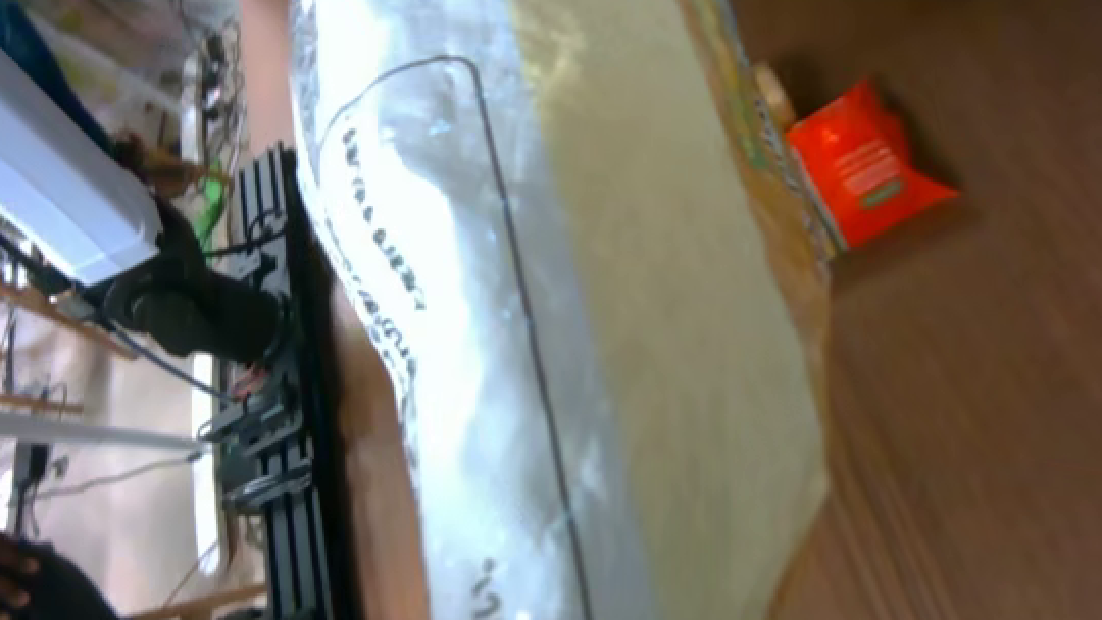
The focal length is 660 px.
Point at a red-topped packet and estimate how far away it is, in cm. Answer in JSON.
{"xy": [847, 141], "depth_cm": 36.1}
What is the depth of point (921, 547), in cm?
32.4
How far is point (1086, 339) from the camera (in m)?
0.322
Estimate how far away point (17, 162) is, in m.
0.339
